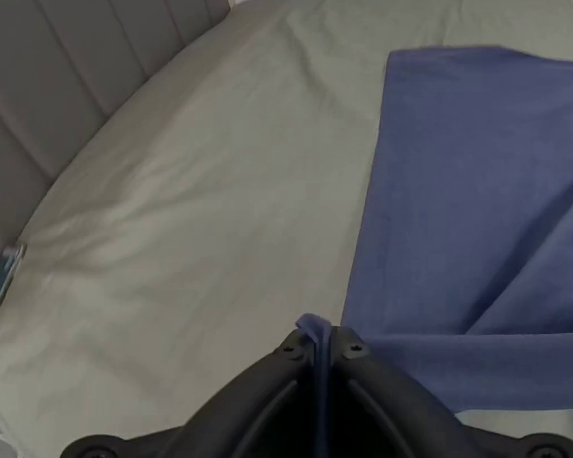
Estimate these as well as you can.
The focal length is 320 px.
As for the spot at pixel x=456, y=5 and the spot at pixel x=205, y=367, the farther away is the spot at pixel x=456, y=5.
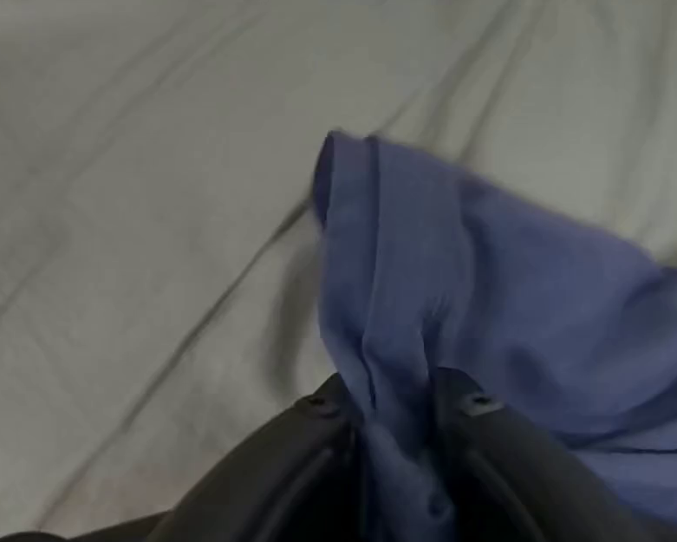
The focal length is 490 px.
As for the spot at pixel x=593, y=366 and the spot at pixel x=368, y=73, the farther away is the spot at pixel x=368, y=73.
